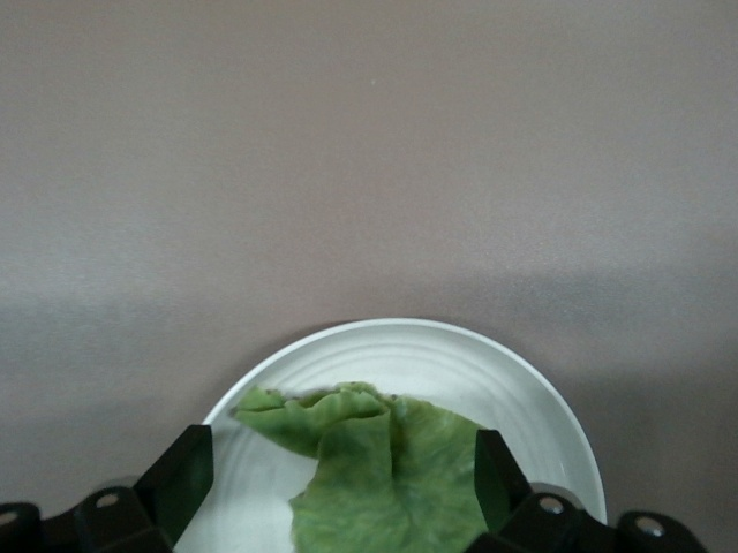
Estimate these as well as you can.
In the frame, which way do you look from the beige plate at (404,346) to find the green lettuce at (381,472): down or up?
down
Is your hand currently to the right of the beige plate at (404,346)? True or false?
false
Please indicate whether the gripper jaws are to the right or left of the green lettuce at (381,472) in the image.
left
